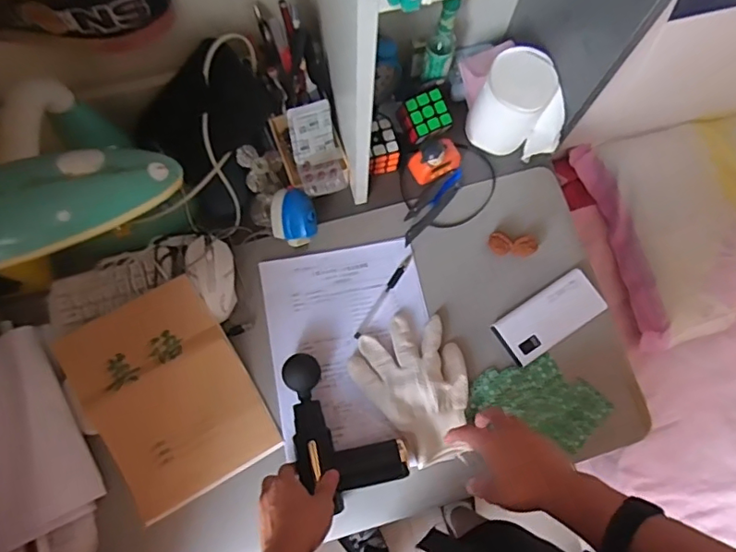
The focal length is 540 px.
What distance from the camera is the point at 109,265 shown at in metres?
0.678

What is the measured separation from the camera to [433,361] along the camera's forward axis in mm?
667

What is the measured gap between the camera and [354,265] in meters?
0.716

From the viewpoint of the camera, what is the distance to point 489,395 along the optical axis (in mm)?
674

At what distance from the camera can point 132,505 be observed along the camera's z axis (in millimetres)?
628

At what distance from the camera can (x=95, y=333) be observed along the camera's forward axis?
0.653m

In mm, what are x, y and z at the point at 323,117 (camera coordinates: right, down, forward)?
(-56, -198, 670)

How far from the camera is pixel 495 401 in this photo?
0.671m

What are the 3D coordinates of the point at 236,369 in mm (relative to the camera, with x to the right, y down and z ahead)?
(-165, 118, 672)

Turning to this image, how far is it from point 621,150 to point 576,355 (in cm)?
38.3

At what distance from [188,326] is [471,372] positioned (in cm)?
35.8

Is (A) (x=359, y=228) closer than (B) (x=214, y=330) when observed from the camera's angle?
No

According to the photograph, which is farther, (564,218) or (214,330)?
(564,218)

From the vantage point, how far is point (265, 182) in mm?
733

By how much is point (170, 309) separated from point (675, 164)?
2.596 ft

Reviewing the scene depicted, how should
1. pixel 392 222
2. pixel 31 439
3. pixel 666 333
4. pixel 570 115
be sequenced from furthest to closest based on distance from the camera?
pixel 666 333 > pixel 392 222 > pixel 570 115 > pixel 31 439

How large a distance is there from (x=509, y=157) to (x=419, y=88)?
0.525 ft

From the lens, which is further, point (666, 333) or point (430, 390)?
point (666, 333)

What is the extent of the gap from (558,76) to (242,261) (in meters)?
0.458

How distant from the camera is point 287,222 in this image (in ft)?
2.213

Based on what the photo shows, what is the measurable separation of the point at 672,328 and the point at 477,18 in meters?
0.556

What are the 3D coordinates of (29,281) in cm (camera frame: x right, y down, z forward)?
(-42.5, 0.6, 66.9)

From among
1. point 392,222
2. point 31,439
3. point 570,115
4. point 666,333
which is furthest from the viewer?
point 666,333
